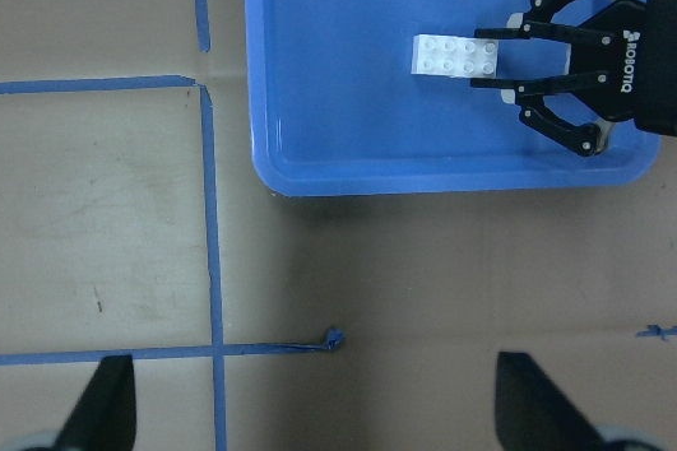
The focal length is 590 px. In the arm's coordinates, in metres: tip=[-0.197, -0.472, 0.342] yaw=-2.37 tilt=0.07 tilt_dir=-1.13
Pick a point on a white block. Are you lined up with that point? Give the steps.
White block: at (440, 55)
Going straight down, the gripper lands at: (281, 193)
Gap right in the image ≈ 0.131 m
Gap up in the image ≈ 0.114 m
Image right, in the arm's axes = (cos(yaw), sin(yaw)) = (cos(-2.37), sin(-2.37)) = (-0.717, -0.697)
Image up, in the arm's axes = (-sin(yaw), cos(yaw)) = (0.697, -0.717)
Move = gap right · image right + gap up · image up = 0.131 · (-0.717, -0.697) + 0.114 · (0.697, -0.717) = (-0.014, -0.173) m
New position = tip + move = (-0.197, -0.472) + (-0.014, -0.173) = (-0.211, -0.645) m
Length of the move = √((-0.014)² + (-0.173)²) = 0.174 m
Lined up (within 0.02 m)? 0.174 ≥ 0.02, so no
